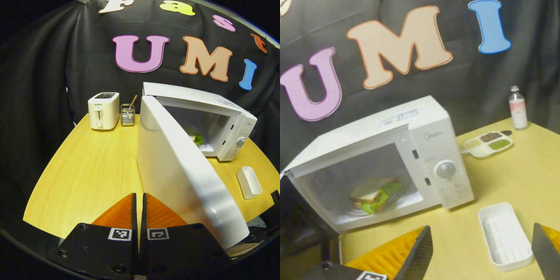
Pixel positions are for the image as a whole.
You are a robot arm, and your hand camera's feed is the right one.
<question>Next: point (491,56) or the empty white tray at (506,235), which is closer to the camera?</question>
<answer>The empty white tray at (506,235).</answer>
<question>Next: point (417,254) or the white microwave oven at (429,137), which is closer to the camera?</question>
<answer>Point (417,254).</answer>
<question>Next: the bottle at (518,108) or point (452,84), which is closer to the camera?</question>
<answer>The bottle at (518,108).</answer>
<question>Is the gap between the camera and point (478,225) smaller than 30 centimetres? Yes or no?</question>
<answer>No.</answer>
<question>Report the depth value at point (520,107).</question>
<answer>0.659 metres.</answer>
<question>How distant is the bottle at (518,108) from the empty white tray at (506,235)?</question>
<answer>0.542 metres.</answer>
